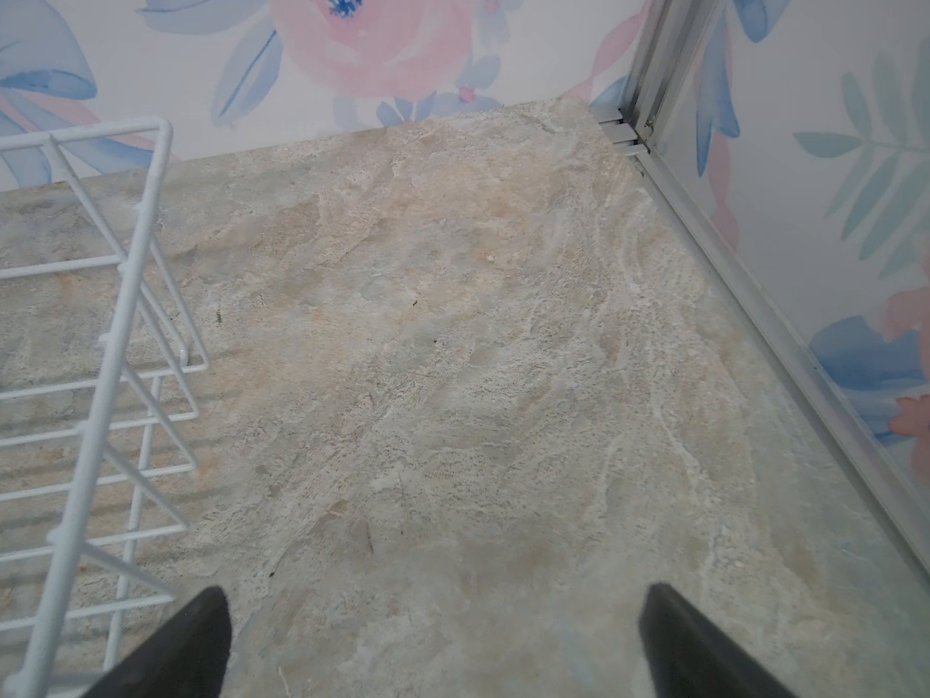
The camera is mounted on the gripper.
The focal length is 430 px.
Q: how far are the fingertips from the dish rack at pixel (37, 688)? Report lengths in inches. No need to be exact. 3
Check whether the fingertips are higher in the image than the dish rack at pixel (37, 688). yes
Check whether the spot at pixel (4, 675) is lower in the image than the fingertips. yes
